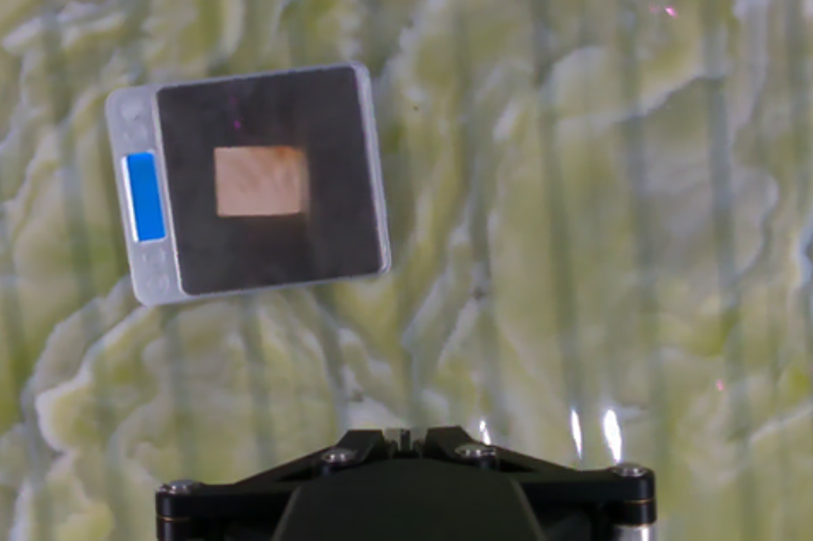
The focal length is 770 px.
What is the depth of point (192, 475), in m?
0.401
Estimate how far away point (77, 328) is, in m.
0.396
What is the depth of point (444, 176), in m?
0.383
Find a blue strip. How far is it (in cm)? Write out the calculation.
Location: (140, 162)
Edge pixels: (139, 155), (151, 239)
Size in pixels = √((151 − 139)² + (239 − 155)²) = 85 px
Physical size ≈ 4.1 cm
Distance from the camera = focal length × physical size ÷ size in pixels = 770 × 4.1 ÷ 85 = 37.1 cm
